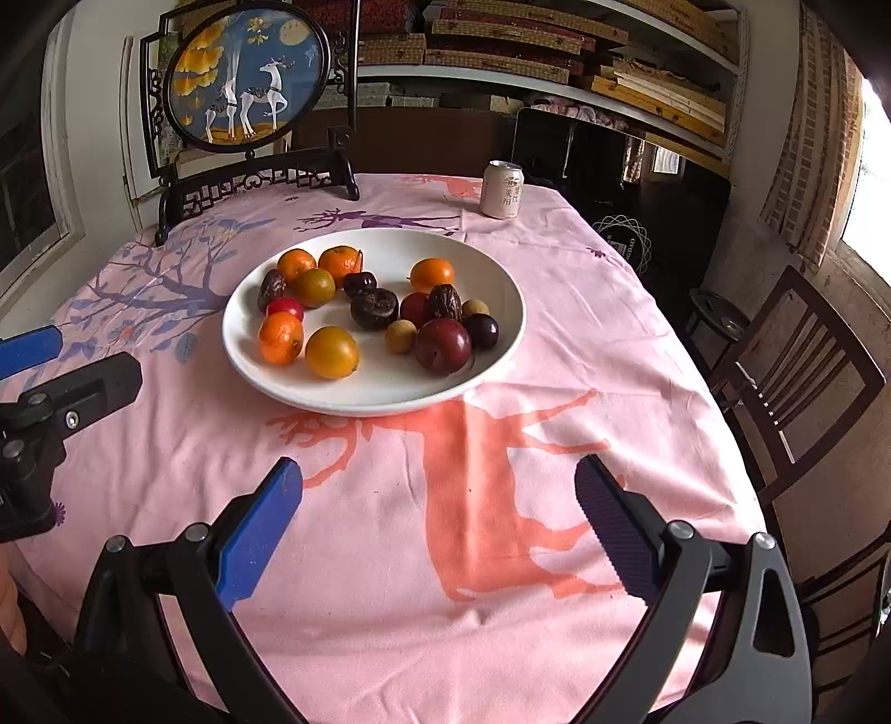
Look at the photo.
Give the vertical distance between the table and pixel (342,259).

3.5 cm

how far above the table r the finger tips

7.2 cm

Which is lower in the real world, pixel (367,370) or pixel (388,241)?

pixel (367,370)

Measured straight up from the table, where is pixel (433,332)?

3.7 cm

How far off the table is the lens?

18.9 cm

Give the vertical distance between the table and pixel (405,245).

1.9 cm

